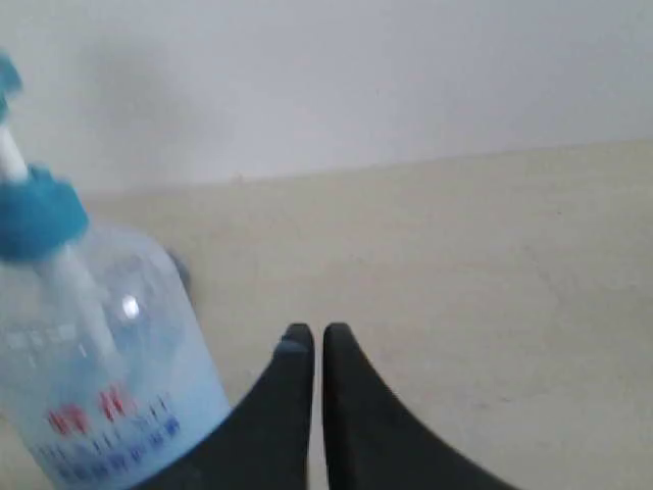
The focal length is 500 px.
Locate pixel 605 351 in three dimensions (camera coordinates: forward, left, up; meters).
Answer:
(0.350, -0.193, -0.087)

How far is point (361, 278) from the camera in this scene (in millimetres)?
486

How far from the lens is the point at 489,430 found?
12.31 inches

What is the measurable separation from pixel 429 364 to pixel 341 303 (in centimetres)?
11.0

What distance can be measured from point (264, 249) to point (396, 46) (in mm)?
288

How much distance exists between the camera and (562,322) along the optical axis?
1.257ft

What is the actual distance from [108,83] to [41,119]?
0.401ft

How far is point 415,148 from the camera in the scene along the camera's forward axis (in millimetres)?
671

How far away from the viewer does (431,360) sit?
0.373 m

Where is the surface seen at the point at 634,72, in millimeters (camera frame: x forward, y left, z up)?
(601, -366, 179)

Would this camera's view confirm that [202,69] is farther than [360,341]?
Yes

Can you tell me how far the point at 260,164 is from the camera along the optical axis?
70.5cm

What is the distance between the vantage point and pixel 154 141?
70.3 centimetres

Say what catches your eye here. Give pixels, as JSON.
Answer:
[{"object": "blue bottle", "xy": [91, 358]}]

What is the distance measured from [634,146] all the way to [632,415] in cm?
43.6

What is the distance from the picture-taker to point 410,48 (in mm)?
604

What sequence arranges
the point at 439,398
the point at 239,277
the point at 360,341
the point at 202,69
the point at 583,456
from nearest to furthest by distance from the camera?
1. the point at 583,456
2. the point at 439,398
3. the point at 360,341
4. the point at 239,277
5. the point at 202,69

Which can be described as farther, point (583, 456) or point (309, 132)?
point (309, 132)
